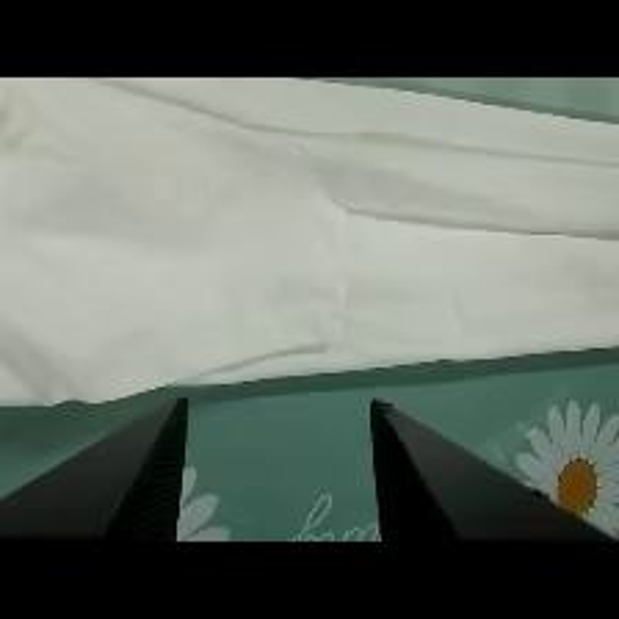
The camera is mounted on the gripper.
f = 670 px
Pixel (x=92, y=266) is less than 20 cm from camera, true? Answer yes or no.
no
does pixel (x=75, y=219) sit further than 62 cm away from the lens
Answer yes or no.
no
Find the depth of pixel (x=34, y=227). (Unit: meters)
0.313 m
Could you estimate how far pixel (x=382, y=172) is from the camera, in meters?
0.396 m
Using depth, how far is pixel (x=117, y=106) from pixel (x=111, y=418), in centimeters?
15.4 cm
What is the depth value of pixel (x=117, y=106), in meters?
0.327 m
